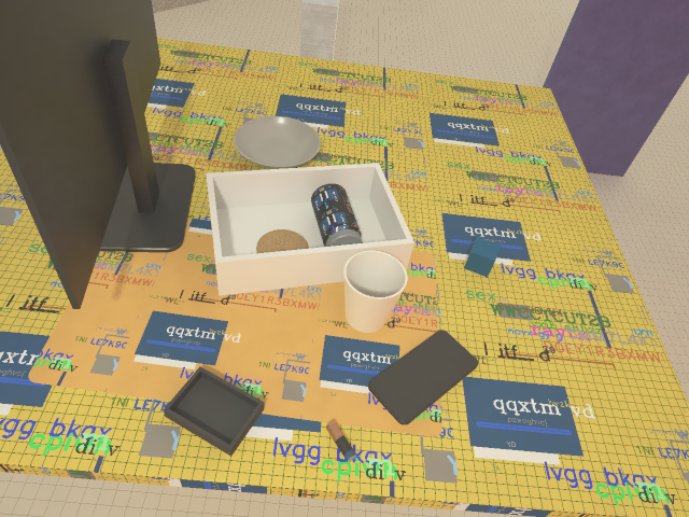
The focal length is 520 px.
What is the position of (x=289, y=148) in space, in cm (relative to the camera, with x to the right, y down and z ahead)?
(-11.2, -22.2, 105.3)

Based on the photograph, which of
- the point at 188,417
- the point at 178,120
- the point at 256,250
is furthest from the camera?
the point at 178,120

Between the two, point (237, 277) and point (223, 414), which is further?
point (237, 277)

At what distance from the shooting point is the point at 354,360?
74.0 cm

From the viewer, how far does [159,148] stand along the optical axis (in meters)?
1.012

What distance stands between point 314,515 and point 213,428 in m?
0.924

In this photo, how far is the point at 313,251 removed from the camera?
2.528 ft

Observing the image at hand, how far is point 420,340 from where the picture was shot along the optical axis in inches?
30.53

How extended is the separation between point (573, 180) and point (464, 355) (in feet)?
1.801

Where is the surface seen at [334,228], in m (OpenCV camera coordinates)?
(-0.016, -0.047, 0.828)

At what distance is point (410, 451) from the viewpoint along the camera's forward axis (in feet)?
2.164

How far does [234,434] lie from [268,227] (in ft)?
1.205

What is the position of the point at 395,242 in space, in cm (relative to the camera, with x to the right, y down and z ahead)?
(7.8, -2.4, 80.2)

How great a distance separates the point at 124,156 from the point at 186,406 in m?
0.389

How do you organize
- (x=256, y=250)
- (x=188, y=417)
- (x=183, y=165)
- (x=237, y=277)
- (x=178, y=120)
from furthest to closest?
(x=178, y=120)
(x=183, y=165)
(x=256, y=250)
(x=237, y=277)
(x=188, y=417)

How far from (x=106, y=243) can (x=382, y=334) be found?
1.489 ft

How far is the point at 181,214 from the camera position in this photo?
88.2 centimetres

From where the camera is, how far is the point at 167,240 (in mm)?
839

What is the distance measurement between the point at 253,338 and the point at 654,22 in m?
2.227

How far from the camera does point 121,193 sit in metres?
0.901

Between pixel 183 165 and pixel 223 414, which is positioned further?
pixel 183 165

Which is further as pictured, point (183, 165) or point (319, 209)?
point (183, 165)

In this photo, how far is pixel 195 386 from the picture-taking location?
0.683 m
